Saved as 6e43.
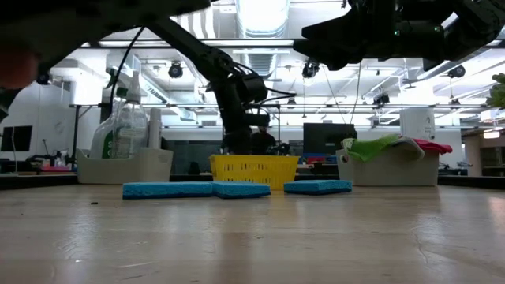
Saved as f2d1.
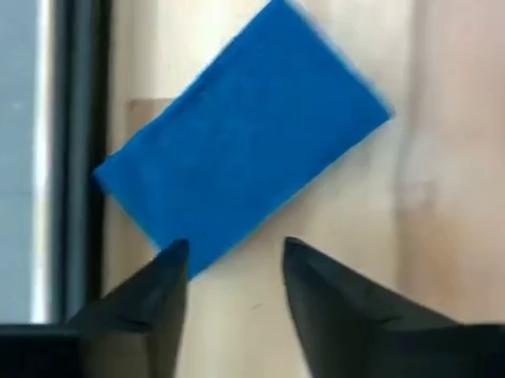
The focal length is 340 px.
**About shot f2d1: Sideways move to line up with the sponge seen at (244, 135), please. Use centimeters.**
0.3 cm to the right.

